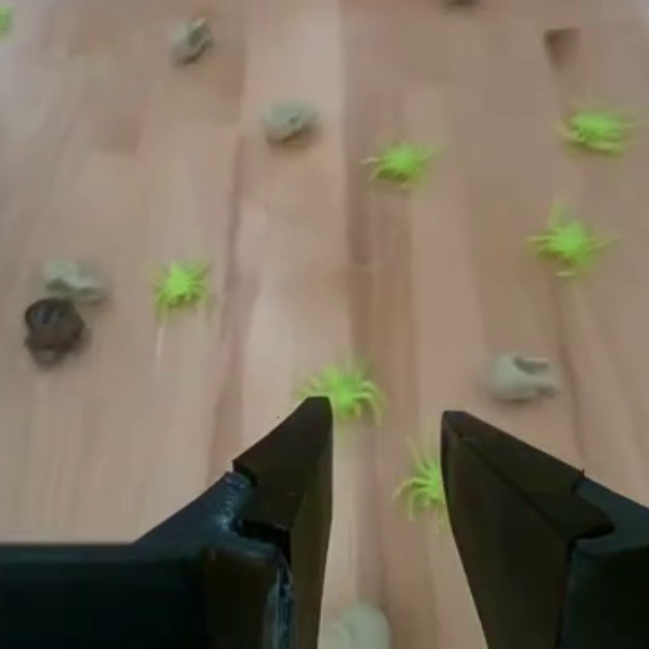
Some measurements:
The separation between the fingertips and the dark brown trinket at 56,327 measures 14.5cm.
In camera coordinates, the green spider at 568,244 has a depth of 21.5cm.
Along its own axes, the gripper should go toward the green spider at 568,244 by 7.8cm to the right and 1.2cm up.
